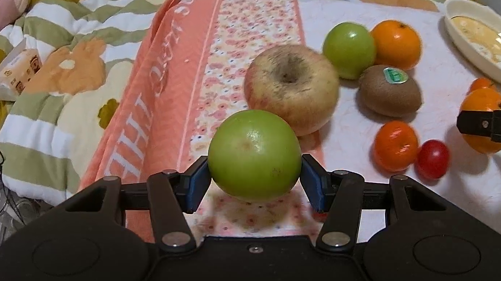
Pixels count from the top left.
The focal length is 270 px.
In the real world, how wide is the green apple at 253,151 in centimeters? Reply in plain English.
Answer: Side to side, the width of the green apple at 253,151 is about 4.7 centimeters.
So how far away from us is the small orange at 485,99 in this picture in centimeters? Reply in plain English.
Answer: In this image, the depth of the small orange at 485,99 is roughly 16.1 centimeters.
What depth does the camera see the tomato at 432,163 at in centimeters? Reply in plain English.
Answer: From where the picture was taken, the tomato at 432,163 is about 17.6 centimeters away.
